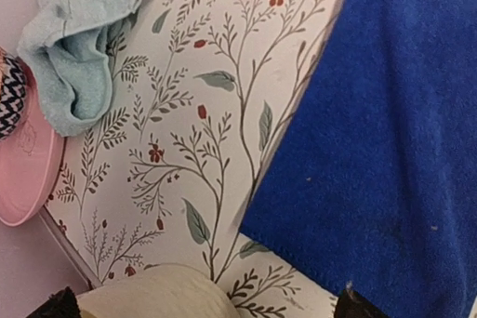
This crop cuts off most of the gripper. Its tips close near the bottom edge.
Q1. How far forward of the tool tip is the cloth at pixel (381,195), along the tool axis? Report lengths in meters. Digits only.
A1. 0.06

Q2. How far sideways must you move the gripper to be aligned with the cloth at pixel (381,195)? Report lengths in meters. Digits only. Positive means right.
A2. 0.09

